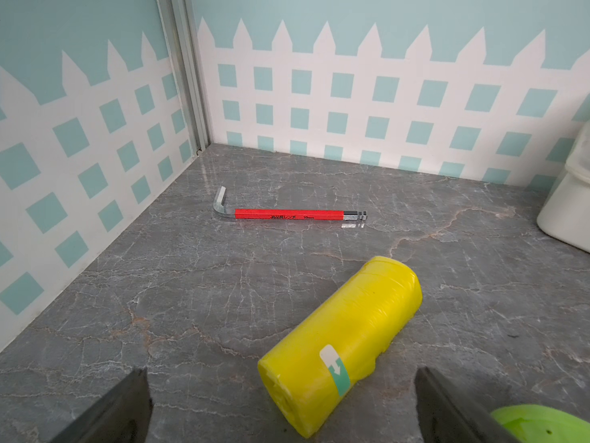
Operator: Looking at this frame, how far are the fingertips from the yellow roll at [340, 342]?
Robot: About 3.3 inches straight-line.
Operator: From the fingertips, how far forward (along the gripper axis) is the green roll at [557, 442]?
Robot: 0.5 inches from the fingertips.
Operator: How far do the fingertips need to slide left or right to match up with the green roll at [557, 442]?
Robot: 5.3 inches right, roughly.
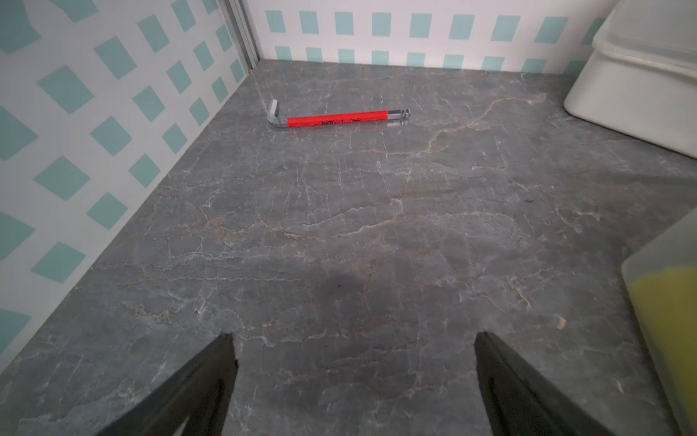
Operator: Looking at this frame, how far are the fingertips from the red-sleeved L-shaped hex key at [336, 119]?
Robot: About 10.4 inches straight-line.
